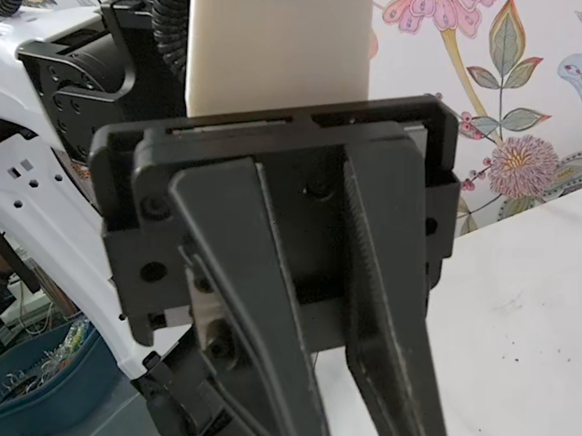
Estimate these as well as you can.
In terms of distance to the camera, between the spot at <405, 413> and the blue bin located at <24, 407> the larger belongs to the blue bin located at <24, 407>.
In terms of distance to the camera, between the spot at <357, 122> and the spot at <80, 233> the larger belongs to the spot at <80, 233>.
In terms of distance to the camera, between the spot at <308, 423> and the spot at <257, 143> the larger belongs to the spot at <257, 143>.
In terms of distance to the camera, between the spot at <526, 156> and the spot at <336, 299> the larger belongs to the spot at <526, 156>.
